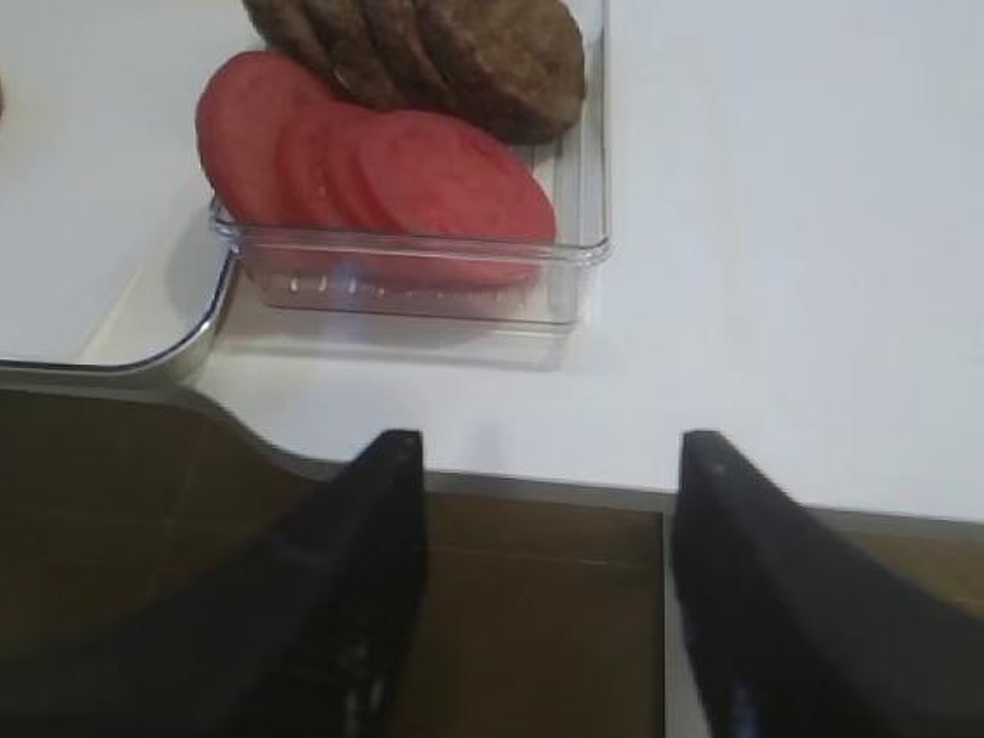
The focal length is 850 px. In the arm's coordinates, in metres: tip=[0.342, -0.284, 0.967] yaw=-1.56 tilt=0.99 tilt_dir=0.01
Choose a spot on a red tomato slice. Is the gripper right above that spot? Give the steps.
Red tomato slice: pixel (259, 89)
Going straight down, the gripper lands at: (549, 708)
Offset right in the image ≈ -0.104 m
Offset up in the image ≈ 0.189 m
Image right, in the arm's axes = (cos(yaw), sin(yaw)) = (cos(-1.56), sin(-1.56)) = (0.011, -1.000)
Image up, in the arm's axes = (-sin(yaw), cos(yaw)) = (1.000, 0.011)
Move = offset right * image right + offset up * image up = -0.104 * (0.011, -1.000) + 0.189 * (1.000, 0.011) = (0.188, 0.106) m
Target = tip + move = (0.342, -0.284) + (0.188, 0.106) = (0.530, -0.178) m
Distance to move = sqrt(0.188^2 + 0.106^2) = 0.216 m
Lined up (within 0.02 m)? 0.216 >= 0.02, so no
